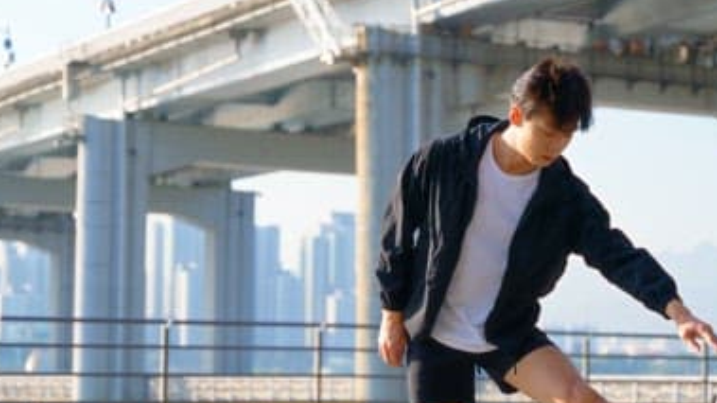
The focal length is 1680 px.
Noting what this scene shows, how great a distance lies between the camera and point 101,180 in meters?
47.9

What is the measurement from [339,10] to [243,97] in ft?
32.2

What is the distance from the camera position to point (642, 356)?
51.5 ft

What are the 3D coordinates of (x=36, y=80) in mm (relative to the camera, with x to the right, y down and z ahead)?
(-9362, -3525, 49363)

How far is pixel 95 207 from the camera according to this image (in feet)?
157

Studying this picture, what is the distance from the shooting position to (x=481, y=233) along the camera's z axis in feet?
16.8

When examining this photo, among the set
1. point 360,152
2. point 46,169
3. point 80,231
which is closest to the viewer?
point 360,152

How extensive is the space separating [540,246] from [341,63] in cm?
3134

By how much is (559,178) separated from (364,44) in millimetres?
30190

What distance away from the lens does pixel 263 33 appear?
40.7m

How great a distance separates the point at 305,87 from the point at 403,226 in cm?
4195

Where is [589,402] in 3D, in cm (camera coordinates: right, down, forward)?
(69, 60, 504)

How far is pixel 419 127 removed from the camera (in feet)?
117

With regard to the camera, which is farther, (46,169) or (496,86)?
(46,169)

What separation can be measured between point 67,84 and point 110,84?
4.01 ft

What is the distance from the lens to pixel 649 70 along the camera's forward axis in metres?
38.4

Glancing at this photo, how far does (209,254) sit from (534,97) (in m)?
61.9

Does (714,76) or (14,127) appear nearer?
(714,76)

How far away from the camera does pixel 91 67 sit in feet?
155

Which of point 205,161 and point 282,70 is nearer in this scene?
point 282,70

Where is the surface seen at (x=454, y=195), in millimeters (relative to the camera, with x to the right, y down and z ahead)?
(293, -17, 5103)

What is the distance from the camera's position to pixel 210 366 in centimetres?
6901

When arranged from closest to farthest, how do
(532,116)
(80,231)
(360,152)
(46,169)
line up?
(532,116) → (360,152) → (80,231) → (46,169)
